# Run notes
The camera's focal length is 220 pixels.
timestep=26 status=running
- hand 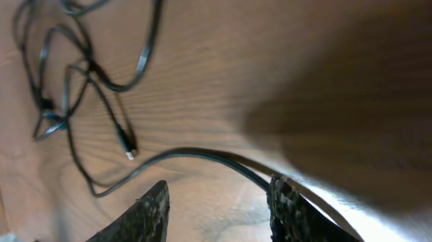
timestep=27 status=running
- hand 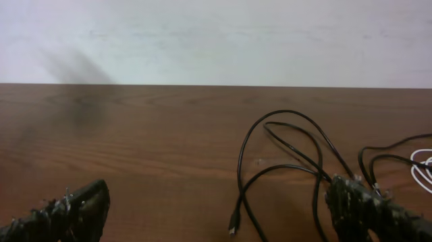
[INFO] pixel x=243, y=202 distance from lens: 284 millimeters
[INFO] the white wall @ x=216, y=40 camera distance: 554 millimeters
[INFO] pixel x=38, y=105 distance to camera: 551 millimeters
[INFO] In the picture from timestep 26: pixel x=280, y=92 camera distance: 108 millimeters
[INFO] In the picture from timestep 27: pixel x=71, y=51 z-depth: 615 millimeters
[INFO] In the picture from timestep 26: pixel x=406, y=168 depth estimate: 82 millimeters
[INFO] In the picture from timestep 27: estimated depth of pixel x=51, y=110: 523 millimeters
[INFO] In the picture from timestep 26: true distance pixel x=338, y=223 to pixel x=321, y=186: 18 millimeters
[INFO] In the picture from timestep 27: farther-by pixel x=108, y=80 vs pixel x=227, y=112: 158 millimeters
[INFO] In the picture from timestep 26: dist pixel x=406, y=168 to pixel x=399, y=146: 8 millimeters
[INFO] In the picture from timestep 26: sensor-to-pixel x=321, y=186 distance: 102 millimeters
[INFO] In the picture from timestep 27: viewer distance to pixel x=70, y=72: 650 millimeters
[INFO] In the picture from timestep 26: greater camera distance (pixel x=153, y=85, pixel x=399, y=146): pixel x=153, y=85
